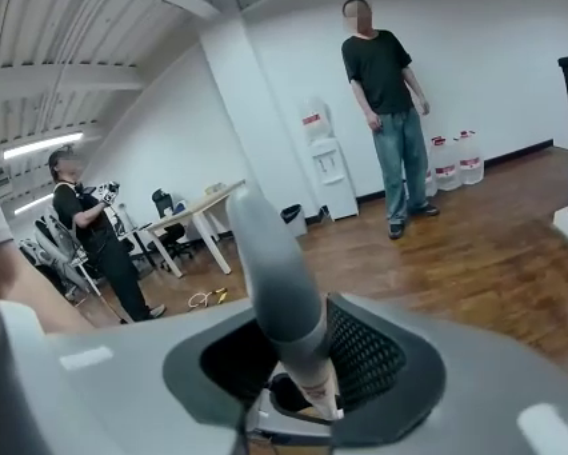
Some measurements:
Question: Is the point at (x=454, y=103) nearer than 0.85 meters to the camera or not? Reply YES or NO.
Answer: NO.

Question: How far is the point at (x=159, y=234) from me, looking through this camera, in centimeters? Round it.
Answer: 321 centimeters or so.

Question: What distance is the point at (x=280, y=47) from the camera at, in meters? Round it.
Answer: Looks like 1.66 meters.

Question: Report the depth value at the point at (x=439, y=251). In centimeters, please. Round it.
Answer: I'd say 111 centimeters.

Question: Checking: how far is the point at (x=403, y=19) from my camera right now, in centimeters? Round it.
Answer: Looks like 112 centimeters.

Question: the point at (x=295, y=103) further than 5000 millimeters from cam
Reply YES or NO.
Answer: NO.

